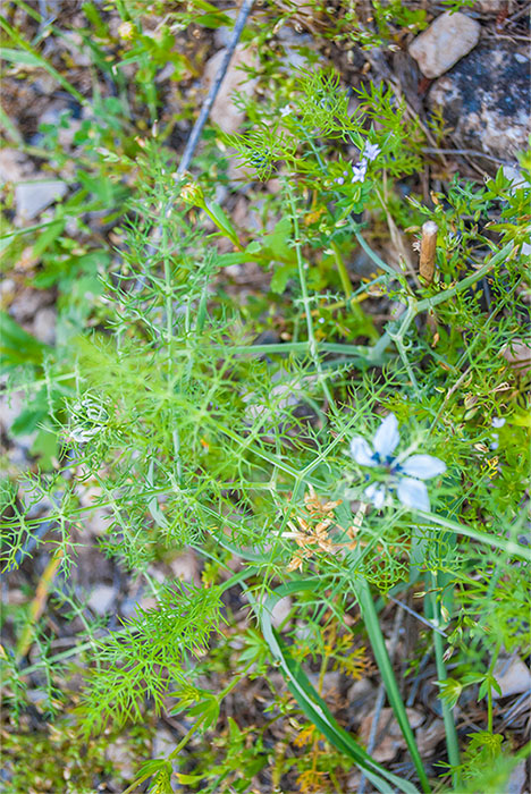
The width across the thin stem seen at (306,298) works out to 2 millimetres.
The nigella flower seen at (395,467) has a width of 30 millimetres.
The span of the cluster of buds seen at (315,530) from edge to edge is 24 millimetres.
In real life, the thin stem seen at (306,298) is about 84 millimetres long.
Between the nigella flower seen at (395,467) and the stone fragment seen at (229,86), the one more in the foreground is the nigella flower.
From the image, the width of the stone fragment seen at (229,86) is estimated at 25 millimetres.
